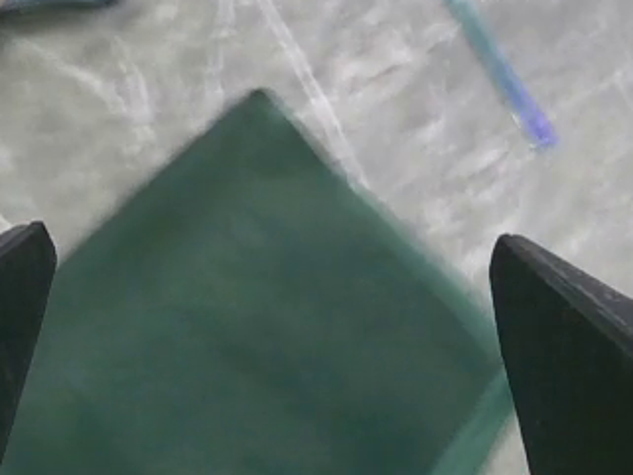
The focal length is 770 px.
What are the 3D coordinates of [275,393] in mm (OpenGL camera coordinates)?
(-22, -81, -417)

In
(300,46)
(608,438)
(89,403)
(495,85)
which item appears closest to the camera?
(608,438)

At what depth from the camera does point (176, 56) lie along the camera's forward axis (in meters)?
0.45

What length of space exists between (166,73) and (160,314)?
5.52 inches

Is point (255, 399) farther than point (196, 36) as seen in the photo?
No

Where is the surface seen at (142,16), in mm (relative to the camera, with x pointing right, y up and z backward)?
(-104, 132, -448)

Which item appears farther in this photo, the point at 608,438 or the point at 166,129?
the point at 166,129

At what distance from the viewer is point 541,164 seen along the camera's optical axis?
0.51m

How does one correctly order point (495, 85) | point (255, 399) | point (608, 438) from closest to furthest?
point (608, 438)
point (255, 399)
point (495, 85)

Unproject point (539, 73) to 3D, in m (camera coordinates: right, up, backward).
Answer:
(0.153, 0.113, -0.525)

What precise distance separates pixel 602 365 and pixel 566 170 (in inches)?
17.26

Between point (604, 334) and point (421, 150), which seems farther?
point (421, 150)

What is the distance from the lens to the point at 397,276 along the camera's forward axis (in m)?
0.46

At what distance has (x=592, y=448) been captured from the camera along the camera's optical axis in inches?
4.00

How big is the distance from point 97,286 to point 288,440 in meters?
0.13

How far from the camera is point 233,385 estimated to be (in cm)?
41.2

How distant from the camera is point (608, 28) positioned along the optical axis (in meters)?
0.56

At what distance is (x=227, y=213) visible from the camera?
0.43m

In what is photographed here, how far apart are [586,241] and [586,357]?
423mm

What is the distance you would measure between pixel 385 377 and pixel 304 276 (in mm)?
71

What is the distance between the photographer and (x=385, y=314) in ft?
1.47

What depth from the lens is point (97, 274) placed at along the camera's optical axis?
405mm
